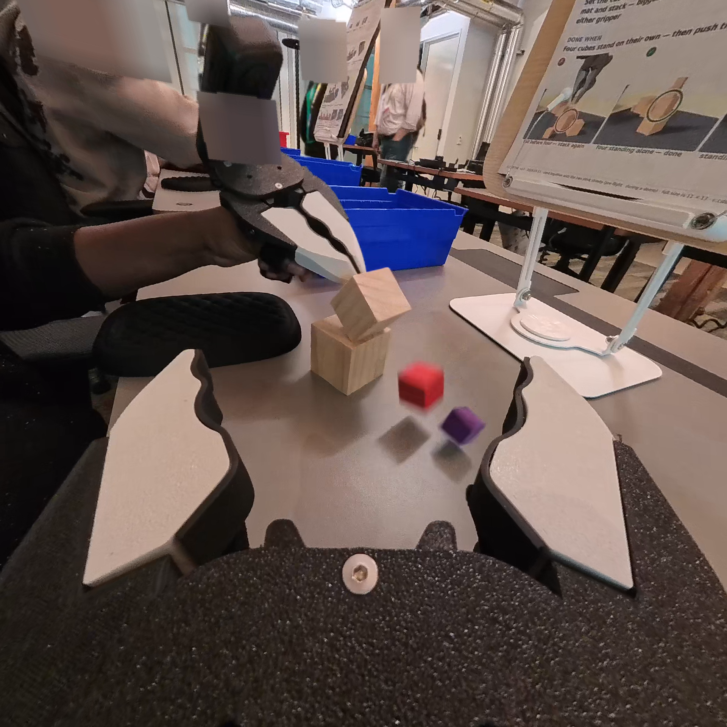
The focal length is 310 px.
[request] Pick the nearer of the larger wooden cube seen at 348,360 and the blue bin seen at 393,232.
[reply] larger wooden cube
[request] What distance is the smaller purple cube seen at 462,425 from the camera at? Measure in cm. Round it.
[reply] 22
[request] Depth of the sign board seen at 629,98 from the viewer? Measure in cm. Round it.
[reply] 28
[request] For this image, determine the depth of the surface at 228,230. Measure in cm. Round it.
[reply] 28
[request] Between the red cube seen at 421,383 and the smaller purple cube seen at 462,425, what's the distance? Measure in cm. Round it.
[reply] 4
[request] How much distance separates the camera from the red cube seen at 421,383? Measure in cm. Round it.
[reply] 22
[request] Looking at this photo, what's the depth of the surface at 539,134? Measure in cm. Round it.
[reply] 34
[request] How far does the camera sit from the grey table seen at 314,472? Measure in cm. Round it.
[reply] 21
